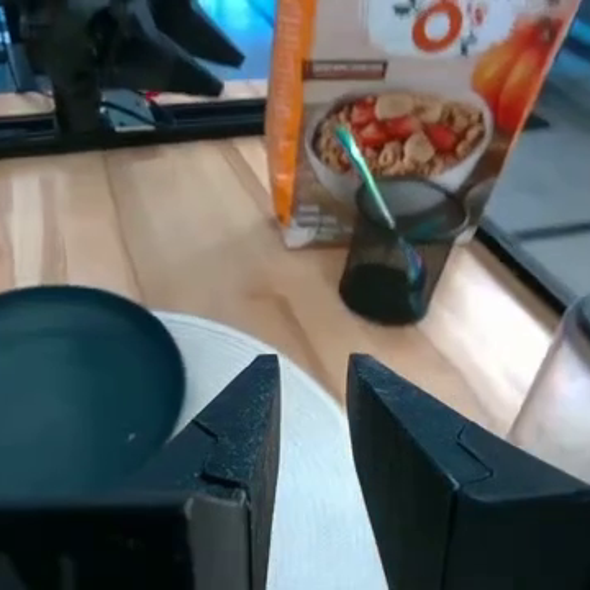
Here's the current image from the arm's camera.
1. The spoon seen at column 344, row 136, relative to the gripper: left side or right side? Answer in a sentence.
With the gripper as reference, the spoon seen at column 344, row 136 sits to the right.
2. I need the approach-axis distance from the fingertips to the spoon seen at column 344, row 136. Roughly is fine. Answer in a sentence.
Along where the gripper points, the separation between its tips and the spoon seen at column 344, row 136 is 38cm.
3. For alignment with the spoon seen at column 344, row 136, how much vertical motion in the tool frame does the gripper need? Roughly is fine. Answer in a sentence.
In the wrist view, the vertical jog that puts the tool tip in line with the spoon seen at column 344, row 136 is 2cm up.
